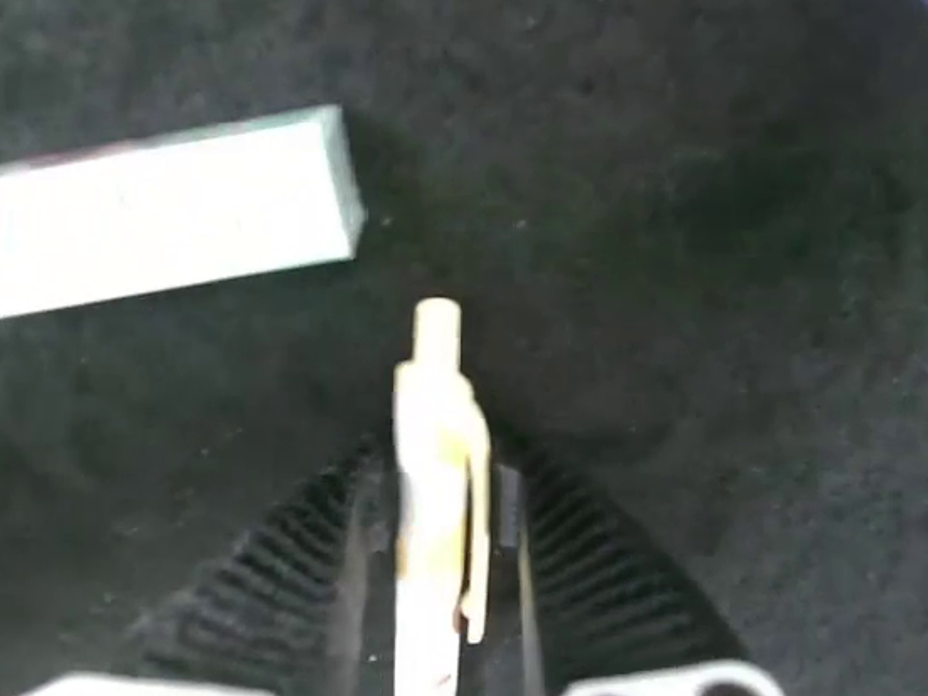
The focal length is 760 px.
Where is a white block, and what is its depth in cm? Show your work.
Location: (246, 197)
Edges: (135, 141), (161, 290)
Apparent size = √((161 − 135)² + (290 − 141)²) = 151 px
Actual size ≈ 2.0 cm
Distance = focal length × actual size / apparent size = 760 × 2.0 / 151 = 10.1 cm
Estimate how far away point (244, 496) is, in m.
0.12
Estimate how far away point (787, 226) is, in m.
0.11
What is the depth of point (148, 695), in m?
0.08
